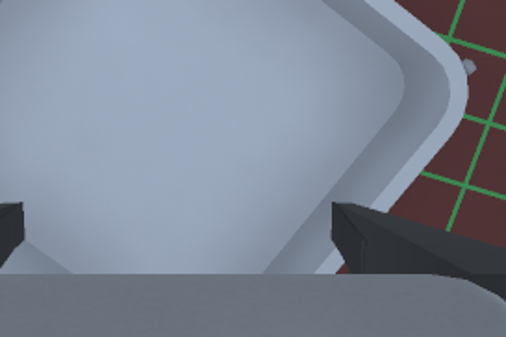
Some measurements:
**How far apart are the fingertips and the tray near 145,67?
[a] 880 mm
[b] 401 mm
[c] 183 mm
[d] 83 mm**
[d]

